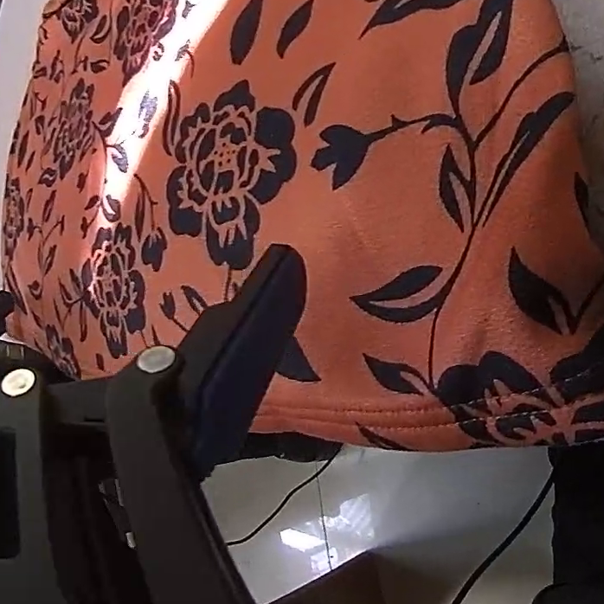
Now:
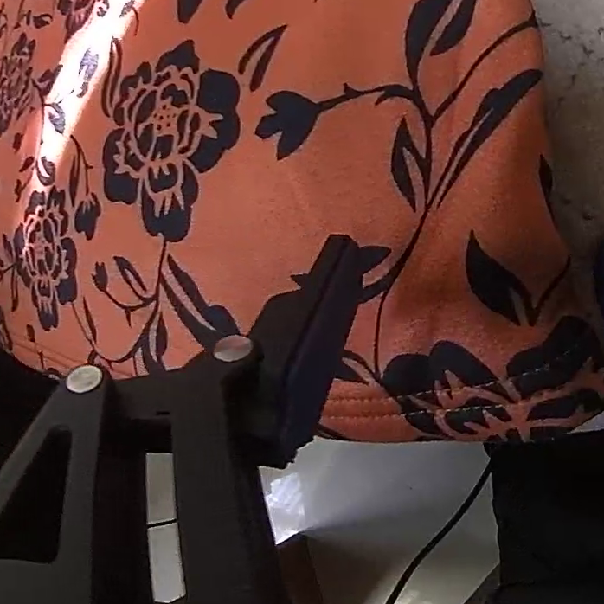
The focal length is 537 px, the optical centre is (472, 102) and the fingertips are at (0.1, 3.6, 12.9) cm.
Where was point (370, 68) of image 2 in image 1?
[415, 99]
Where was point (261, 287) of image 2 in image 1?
[322, 308]
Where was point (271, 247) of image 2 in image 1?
[330, 270]
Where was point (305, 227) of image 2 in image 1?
[362, 250]
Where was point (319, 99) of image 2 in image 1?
[369, 131]
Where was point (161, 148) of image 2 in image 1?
[223, 183]
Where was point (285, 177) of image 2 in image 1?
[341, 205]
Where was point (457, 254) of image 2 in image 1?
[501, 269]
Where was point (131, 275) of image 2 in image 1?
[198, 303]
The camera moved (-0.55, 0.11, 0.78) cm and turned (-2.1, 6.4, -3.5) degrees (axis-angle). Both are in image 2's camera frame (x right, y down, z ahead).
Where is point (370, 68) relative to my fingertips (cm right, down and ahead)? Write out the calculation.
In image 1: (415, 99)
Lens distortion: too large to triangulate
Estimated depth ≈ 13.9 cm
Right of the camera = (x − centre x) × depth ÷ focal length = (370 − 472) × 13.9 ÷ 537 = -2.6 cm
Down from the camera = (y − centre y) × depth ÷ focal length = (68 − 102) × 13.9 ÷ 537 = -0.9 cm
Offset = (right, down, depth) − fingertips = (-2.6, -0.9, 13.9) − (0.1, 3.6, 12.9) = (-2.7, -4.5, 1.0) cm
Between the fingers? no
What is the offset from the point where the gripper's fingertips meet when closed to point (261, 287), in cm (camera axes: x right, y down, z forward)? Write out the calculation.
In image 1: (322, 308)
Lens distortion: too large to triangulate
Estimated depth ≈ 13.8 cm
Right of the camera ≈ -6.0 cm
Down from the camera ≈ 5.3 cm
Offset = (right, down, depth) − fingertips = (-6.0, 5.3, 13.8) − (0.1, 3.6, 12.9) = (-6.1, 1.7, 0.9) cm
Between the fingers? no
